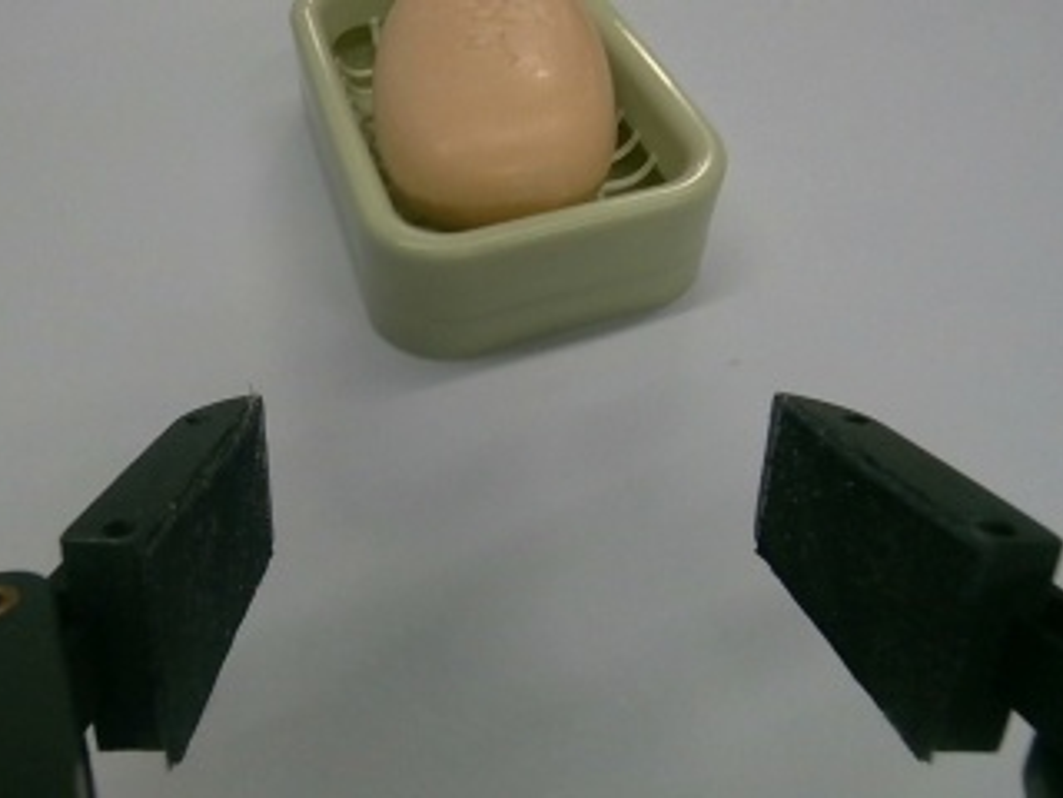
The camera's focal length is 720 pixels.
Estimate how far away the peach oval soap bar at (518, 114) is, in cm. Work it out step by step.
Physical size ~ 5.4 cm
Edge pixels: (377, 114), (612, 114)
Size in pixels = 612 - 377 = 235 px
Depth = focal length * physical size / size in pixels = 720 * 5.4 / 235 = 16.5 cm
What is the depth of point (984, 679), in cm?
6.9
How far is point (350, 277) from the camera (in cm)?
18.6
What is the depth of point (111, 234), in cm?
19.9
